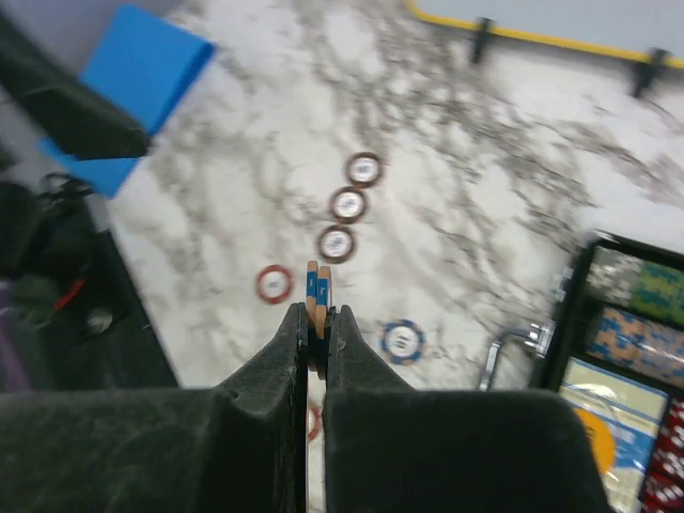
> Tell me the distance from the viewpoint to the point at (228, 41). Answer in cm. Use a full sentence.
Measured from the camera, the point at (228, 41) is 51.7 centimetres away.
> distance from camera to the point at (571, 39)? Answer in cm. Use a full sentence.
From the viewpoint of this photo, the point at (571, 39) is 37.8 centimetres away.
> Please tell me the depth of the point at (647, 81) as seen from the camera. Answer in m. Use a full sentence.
The camera sees the point at (647, 81) at a depth of 0.364 metres.
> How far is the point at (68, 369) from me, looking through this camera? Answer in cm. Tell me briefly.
The point at (68, 369) is at a depth of 45.0 centimetres.
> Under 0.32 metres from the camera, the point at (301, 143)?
no
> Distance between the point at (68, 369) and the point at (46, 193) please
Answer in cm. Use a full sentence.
A straight line from the point at (68, 369) to the point at (46, 193) would be 21.9 centimetres long.
